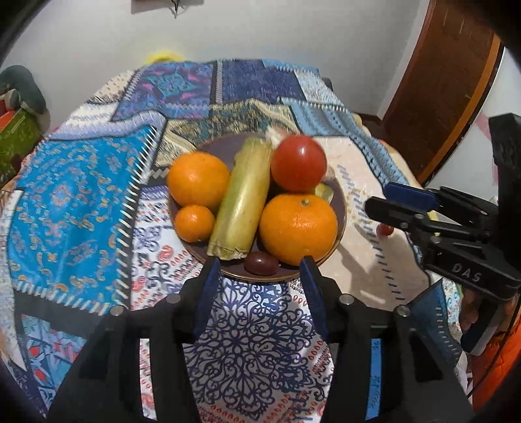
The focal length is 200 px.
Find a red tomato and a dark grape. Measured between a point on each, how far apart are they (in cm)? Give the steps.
Red tomato: at (298, 162), depth ≈ 14.6 cm
Dark grape: at (260, 264), depth ≈ 15.6 cm
Difference across the image ≈ 8.4 cm
Depth difference = 15.6 − 14.6 = 1.0 cm
Straight-line distance = √(difference across the image² + depth difference²) = √(8.4² + 1.0²) = 8.5 cm
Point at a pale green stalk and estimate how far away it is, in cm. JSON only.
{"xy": [242, 202], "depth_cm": 15.7}
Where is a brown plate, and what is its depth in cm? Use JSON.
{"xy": [340, 208], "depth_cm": 21.2}
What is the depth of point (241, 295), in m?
0.16
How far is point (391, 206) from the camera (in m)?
0.13
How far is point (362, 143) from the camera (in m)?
0.33
